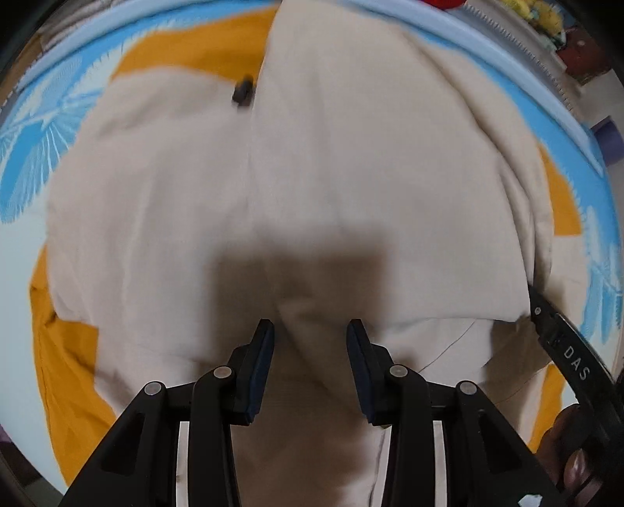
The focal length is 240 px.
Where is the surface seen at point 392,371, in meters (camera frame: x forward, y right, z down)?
(0.076, 0.029, 0.039)

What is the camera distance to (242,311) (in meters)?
0.12

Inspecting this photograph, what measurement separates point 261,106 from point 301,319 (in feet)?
0.38

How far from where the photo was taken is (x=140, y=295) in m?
0.11

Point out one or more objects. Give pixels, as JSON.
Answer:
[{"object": "soft mat", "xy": [23, 164]}]

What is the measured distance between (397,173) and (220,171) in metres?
0.09

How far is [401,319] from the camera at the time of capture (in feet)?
0.38

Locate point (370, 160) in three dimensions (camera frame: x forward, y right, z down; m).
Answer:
(0.112, 0.030, -0.053)

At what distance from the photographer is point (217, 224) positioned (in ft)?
0.38

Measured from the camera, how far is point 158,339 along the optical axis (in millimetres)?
111

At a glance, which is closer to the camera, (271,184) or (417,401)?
(417,401)

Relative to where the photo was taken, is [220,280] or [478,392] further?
[220,280]

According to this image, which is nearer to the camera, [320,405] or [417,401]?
[417,401]

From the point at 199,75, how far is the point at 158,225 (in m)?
0.10

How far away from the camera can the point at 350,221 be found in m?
0.11

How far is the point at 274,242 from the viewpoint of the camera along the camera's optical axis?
0.11 m

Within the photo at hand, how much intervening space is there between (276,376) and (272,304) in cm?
4.1

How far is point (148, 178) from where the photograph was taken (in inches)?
4.25
